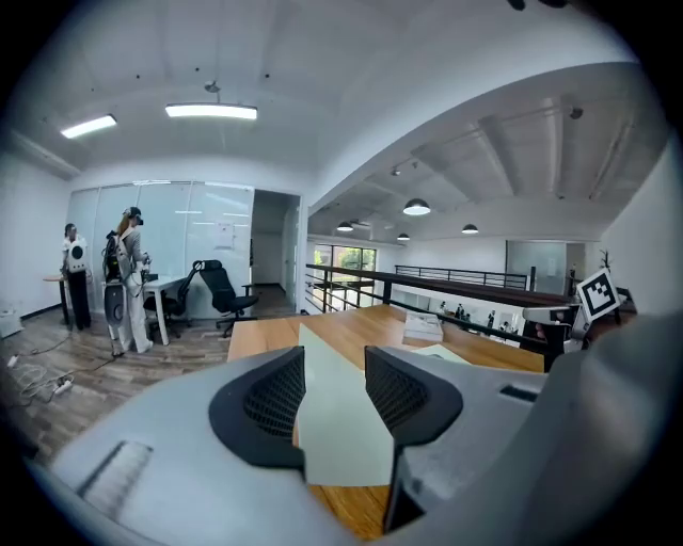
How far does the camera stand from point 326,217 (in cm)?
587.7

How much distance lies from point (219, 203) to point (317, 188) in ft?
5.664

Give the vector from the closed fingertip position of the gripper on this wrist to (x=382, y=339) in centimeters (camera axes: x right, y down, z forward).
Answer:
(18.0, 25.1, 53.1)

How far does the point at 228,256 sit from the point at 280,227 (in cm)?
312.9

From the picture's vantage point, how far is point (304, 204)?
2894 millimetres

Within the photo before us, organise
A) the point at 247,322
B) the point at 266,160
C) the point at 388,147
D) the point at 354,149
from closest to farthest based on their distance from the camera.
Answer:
1. the point at 247,322
2. the point at 388,147
3. the point at 354,149
4. the point at 266,160

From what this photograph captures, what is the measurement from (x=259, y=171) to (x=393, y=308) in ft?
10.002

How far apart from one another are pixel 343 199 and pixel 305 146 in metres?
2.732

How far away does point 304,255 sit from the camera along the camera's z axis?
117.89 inches

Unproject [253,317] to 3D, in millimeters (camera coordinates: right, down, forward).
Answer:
(-1422, 810, 2438)

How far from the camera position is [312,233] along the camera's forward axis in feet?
18.810

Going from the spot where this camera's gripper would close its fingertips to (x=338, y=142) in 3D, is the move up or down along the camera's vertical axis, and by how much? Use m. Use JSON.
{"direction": "up", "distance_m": 1.958}

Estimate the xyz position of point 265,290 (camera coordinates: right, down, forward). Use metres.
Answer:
(-2.326, 0.689, 4.800)

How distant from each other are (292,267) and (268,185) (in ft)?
5.363

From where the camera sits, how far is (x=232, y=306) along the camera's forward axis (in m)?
1.917

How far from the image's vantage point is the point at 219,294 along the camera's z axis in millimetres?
1843

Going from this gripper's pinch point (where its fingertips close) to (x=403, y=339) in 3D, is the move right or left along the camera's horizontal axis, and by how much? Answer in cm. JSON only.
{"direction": "right", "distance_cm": 27.5}

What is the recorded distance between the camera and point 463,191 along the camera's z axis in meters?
3.941

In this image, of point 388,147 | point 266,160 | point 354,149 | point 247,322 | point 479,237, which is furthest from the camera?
point 479,237

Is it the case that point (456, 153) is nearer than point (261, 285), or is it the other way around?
point (456, 153)

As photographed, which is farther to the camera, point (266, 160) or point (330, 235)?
point (330, 235)

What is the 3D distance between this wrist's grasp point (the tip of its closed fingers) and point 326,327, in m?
0.676

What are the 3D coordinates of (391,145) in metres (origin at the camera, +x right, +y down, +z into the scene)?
(0.463, -1.091, 1.172)

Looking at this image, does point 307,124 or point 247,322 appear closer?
point 247,322

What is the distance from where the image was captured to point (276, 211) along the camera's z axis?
5.144 metres

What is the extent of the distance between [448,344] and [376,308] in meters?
0.546

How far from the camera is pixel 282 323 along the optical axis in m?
0.752
